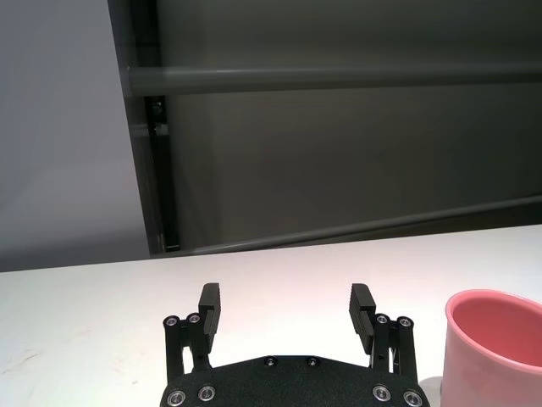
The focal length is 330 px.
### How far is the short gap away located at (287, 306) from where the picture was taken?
342 millimetres

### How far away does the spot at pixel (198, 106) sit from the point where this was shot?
792 millimetres

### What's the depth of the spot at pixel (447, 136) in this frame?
999 millimetres

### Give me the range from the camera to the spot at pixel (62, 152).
422 millimetres

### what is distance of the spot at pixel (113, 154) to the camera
439 millimetres

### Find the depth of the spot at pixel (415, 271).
398 millimetres

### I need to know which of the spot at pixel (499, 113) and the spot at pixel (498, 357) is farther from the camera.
The spot at pixel (499, 113)

